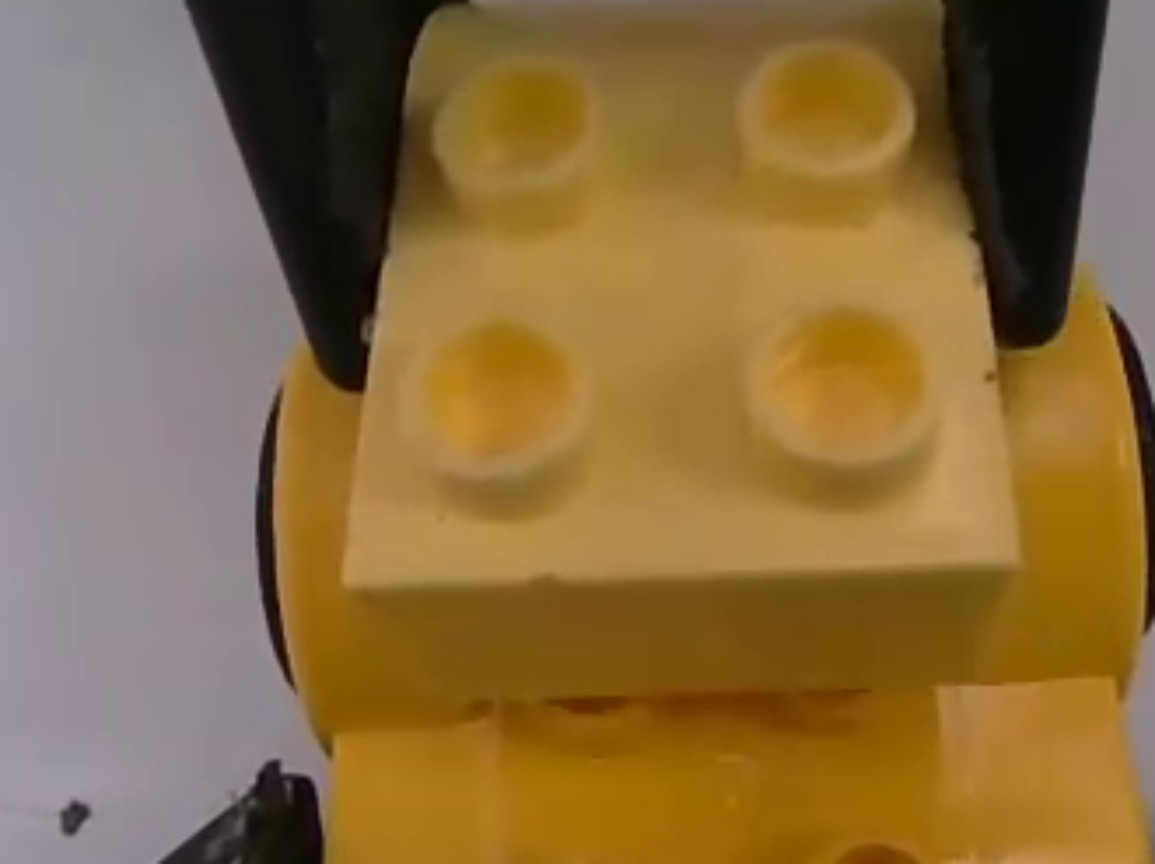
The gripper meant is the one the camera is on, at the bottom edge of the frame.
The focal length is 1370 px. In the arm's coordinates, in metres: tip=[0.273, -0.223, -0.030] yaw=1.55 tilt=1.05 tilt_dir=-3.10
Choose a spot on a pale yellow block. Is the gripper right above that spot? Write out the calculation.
Pale yellow block: pixel (684, 274)
Going straight down, the gripper lands at: (740, 855)
Gap right in the image ~ 0.002 m
Gap up in the image ~ 0.021 m
Image right, in the arm's axes = (cos(yaw), sin(yaw)) = (cos(1.55), sin(1.55)) = (0.021, 1.000)
Image up, in the arm's axes = (-sin(yaw), cos(yaw)) = (-1.000, 0.021)
Move = gap right * image right + gap up * image up = 0.002 * (0.021, 1.000) + 0.021 * (-1.000, 0.021) = (-0.021, 0.002) m
Target = tip + move = (0.273, -0.223) + (-0.021, 0.002) = (0.252, -0.221) m
Length of the move = sqrt((-0.021)**2 + 0.002**2) = 0.021 m
Lined up (within 0.02 m)? 0.021 >= 0.02, so no
